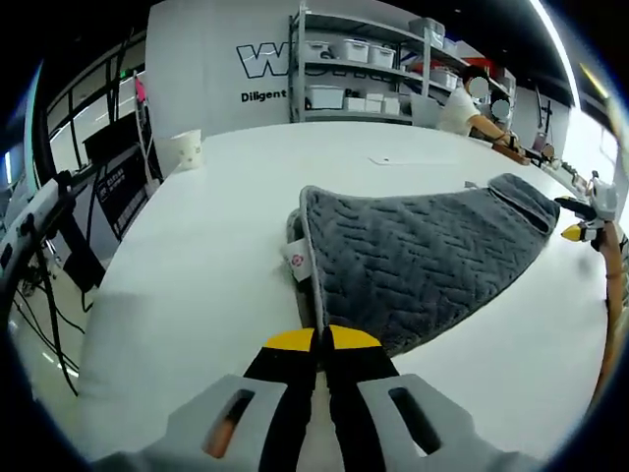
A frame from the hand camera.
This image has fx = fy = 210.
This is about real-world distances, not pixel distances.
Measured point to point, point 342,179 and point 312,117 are 239 cm apart.
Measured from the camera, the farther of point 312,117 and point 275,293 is point 312,117.
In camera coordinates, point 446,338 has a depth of 12 cm.
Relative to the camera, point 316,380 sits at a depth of 10 cm.
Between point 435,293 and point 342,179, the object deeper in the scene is point 342,179.
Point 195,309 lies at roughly 14 cm from the camera.
